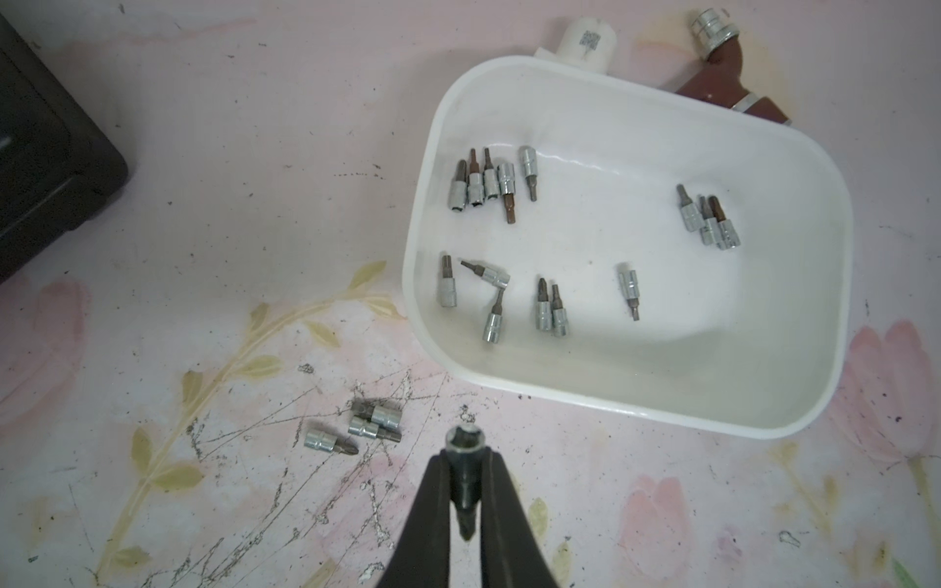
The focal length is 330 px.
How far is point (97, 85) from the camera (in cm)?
22.0
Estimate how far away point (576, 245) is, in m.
0.237
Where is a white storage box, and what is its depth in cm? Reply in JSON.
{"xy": [727, 360], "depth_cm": 23.4}
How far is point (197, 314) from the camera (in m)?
0.215
